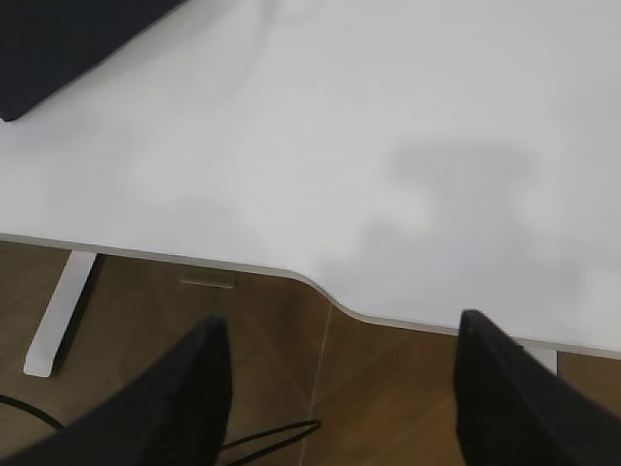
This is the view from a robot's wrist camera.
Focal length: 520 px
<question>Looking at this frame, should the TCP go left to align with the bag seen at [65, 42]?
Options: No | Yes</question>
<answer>Yes</answer>
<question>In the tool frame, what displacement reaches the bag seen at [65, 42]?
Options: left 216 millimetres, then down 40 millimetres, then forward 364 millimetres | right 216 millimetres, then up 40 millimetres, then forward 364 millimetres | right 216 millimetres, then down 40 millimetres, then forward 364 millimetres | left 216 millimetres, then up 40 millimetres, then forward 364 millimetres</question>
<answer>left 216 millimetres, then up 40 millimetres, then forward 364 millimetres</answer>
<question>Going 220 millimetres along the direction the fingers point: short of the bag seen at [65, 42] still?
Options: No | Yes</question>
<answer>Yes</answer>
